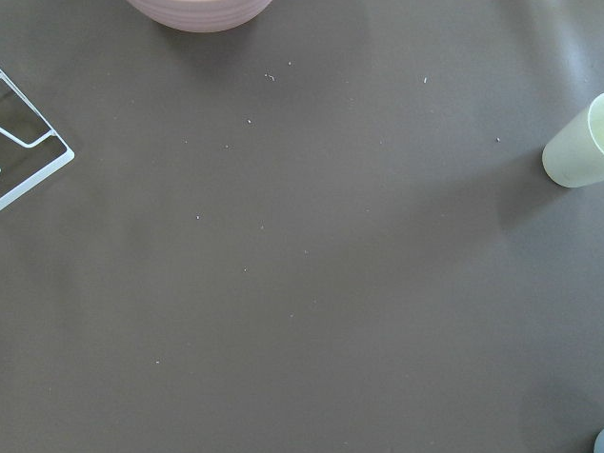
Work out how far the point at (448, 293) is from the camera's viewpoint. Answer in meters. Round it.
0.42 m.
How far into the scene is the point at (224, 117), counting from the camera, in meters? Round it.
0.44 m.
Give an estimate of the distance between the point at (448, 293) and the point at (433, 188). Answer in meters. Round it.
0.11 m.
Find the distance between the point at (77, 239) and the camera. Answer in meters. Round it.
0.40 m.
